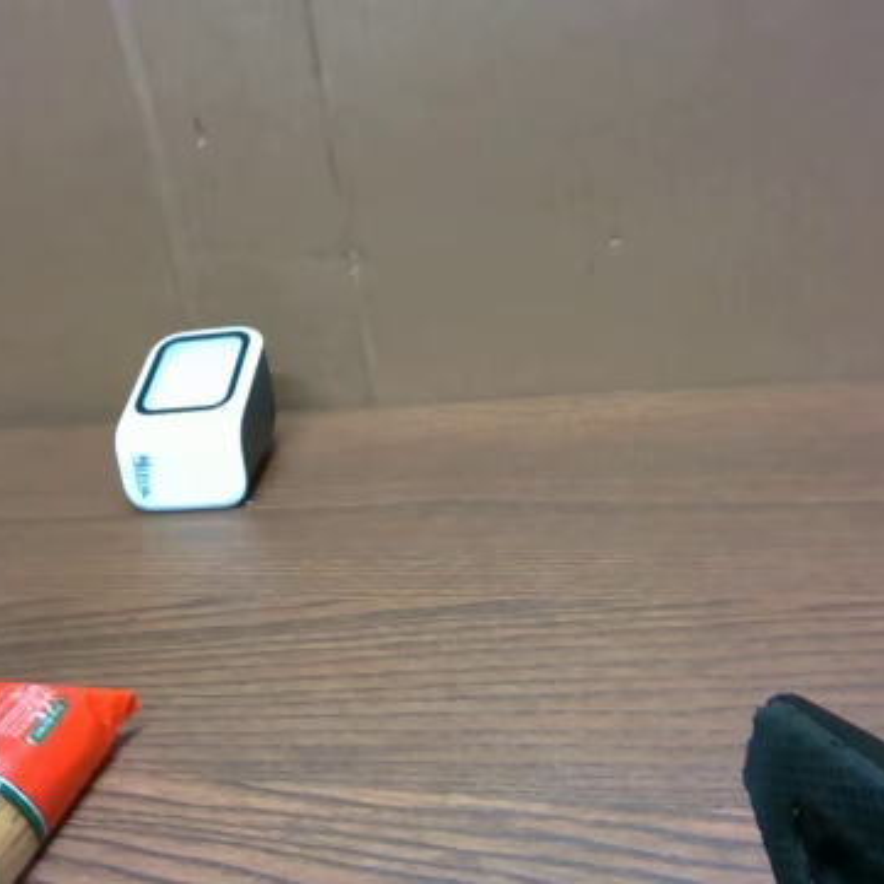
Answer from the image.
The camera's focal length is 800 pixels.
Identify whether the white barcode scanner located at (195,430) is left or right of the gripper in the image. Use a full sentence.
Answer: Relative to the gripper, the white barcode scanner located at (195,430) is on the left.
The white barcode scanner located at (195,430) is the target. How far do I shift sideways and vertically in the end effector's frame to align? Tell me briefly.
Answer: Shift 4.6 inches left and 5.4 inches down.
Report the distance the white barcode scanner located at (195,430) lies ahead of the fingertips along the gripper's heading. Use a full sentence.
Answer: The fingertips would draw level with the white barcode scanner located at (195,430) after a forward move of 15.7 inches.
